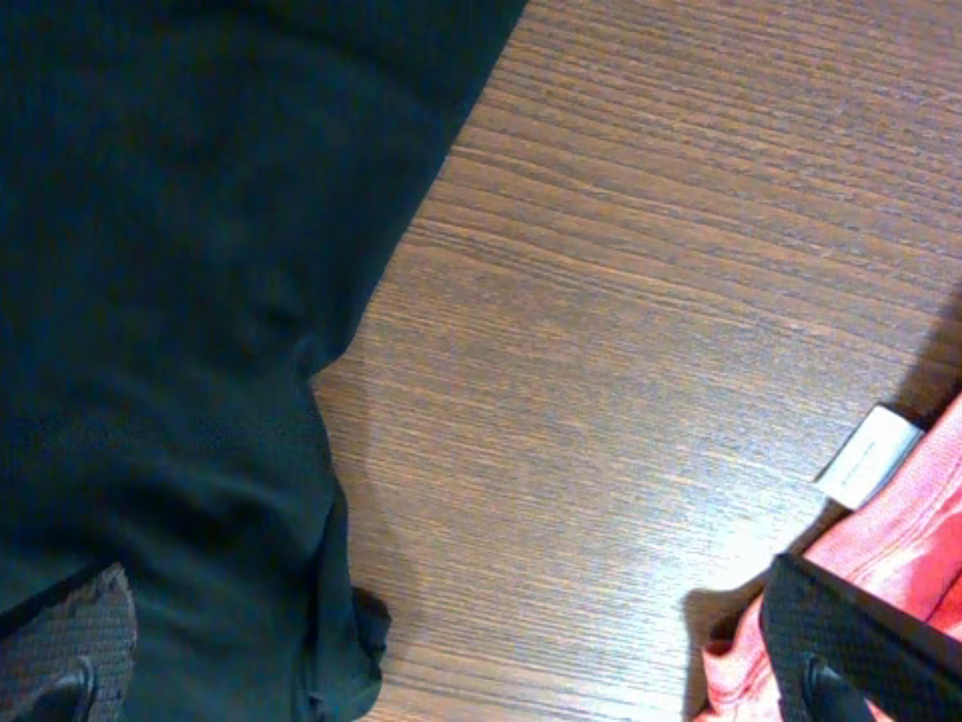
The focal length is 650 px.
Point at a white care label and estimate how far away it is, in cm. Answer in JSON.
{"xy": [884, 438], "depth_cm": 21.3}
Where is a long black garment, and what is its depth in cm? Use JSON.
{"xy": [123, 181], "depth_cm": 19.5}
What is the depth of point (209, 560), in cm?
21.6
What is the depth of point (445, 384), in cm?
21.5
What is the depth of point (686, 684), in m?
0.24
